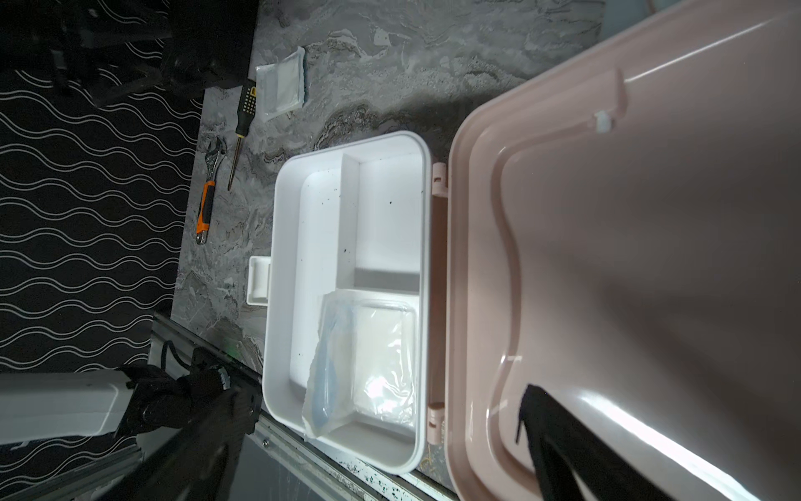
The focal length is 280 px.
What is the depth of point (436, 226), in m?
0.189
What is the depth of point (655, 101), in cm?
11.9
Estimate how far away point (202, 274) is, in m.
0.558
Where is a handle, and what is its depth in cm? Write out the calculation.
Position in the image: (204, 214)
Endpoints: (202, 232), (209, 181)
Apparent size = √((209 - 202)² + (232 - 181)²) = 51 px
Actual size ≈ 9.6 cm
Depth = focal length · actual size / apparent size = 280 · 9.6 / 51 = 52.7 cm
